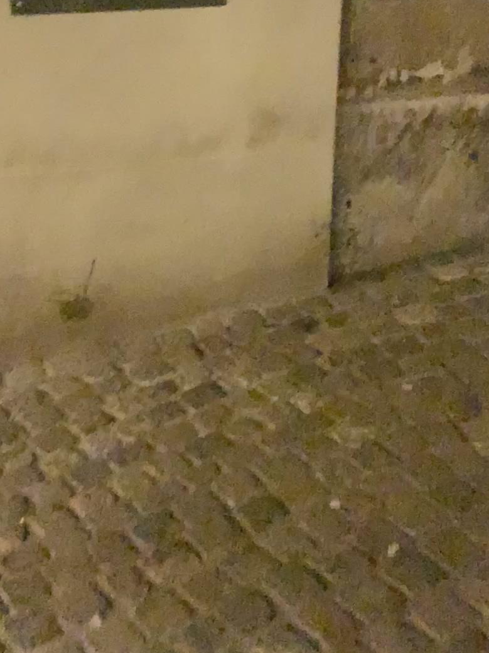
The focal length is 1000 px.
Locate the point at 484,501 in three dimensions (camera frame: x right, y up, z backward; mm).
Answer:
(508, -368, -2159)

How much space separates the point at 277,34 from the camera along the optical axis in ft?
8.80

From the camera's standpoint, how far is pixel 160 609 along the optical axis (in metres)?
1.92

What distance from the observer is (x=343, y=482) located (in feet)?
7.41

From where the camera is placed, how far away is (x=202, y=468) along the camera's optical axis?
2336 millimetres

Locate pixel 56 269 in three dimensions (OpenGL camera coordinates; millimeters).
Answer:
(-518, 155, -2752)

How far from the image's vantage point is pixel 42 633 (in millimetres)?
1872

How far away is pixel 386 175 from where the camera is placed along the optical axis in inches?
121

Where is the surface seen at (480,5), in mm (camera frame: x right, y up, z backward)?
(702, 951, -2942)

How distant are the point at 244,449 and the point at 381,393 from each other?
1.36 feet

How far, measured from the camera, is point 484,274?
3.12 metres

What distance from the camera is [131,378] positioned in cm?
273

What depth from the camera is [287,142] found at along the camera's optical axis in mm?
2829
